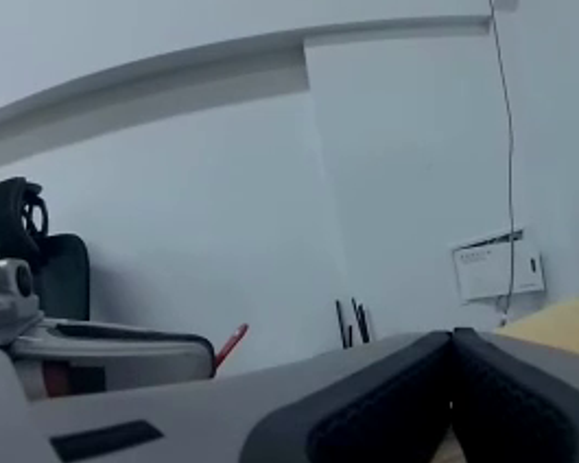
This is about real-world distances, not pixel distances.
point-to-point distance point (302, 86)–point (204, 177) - 436 millimeters
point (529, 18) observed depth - 721 millimeters
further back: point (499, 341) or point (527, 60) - Point (527, 60)
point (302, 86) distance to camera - 1066 millimeters
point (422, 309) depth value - 1042 millimeters
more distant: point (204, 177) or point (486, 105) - Point (204, 177)
